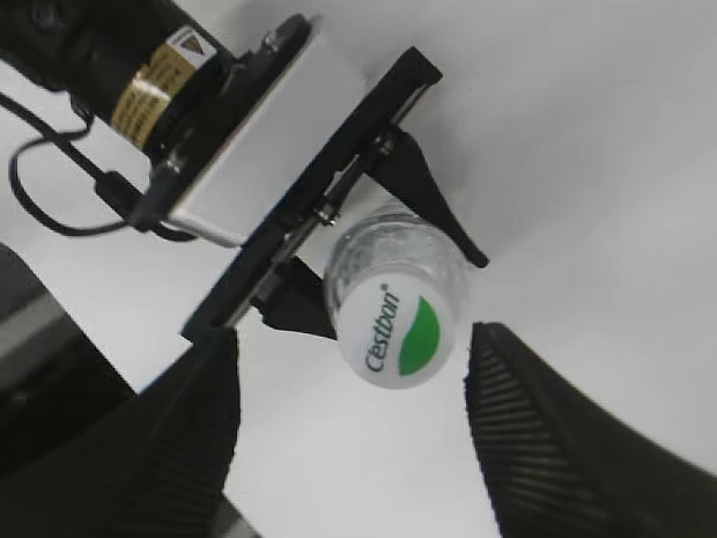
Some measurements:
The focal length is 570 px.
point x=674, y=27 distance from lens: 29.2 centimetres
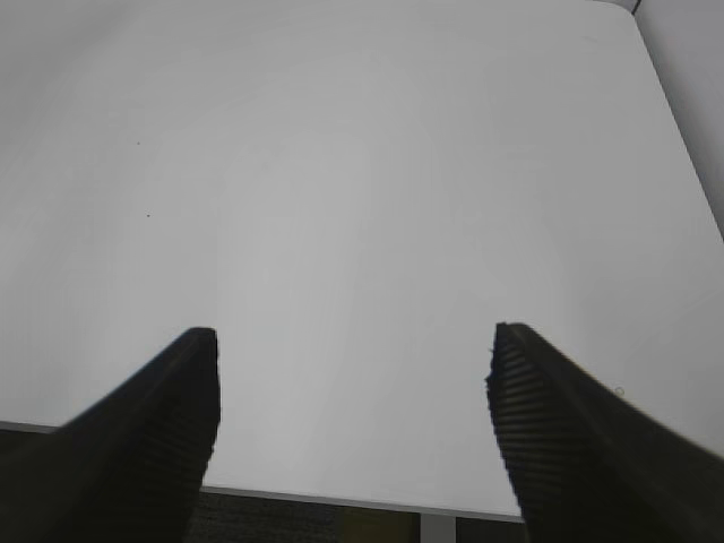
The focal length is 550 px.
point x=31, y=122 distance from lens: 48.6 centimetres
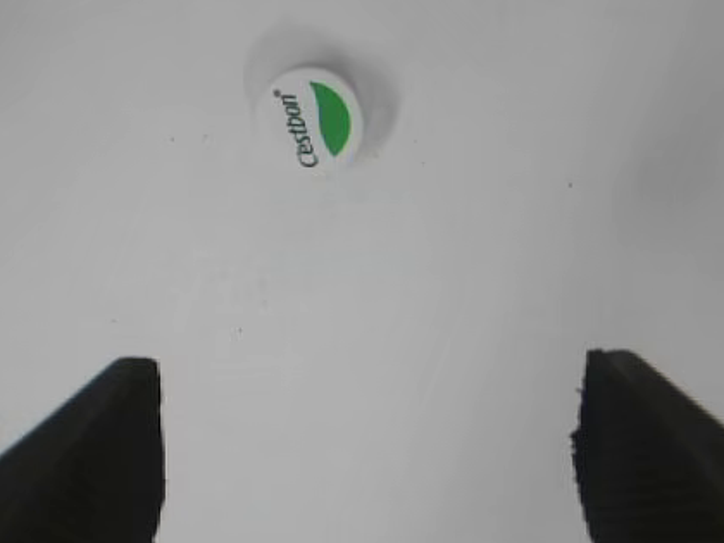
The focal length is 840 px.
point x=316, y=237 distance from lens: 24.4 centimetres
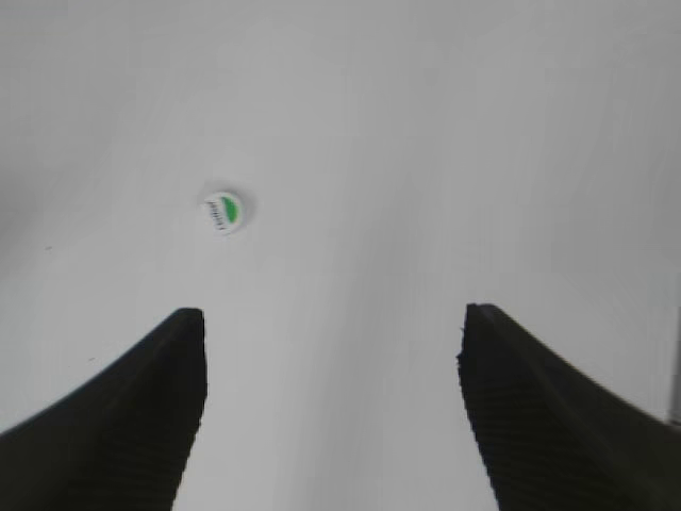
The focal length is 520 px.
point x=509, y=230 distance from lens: 39.8 centimetres
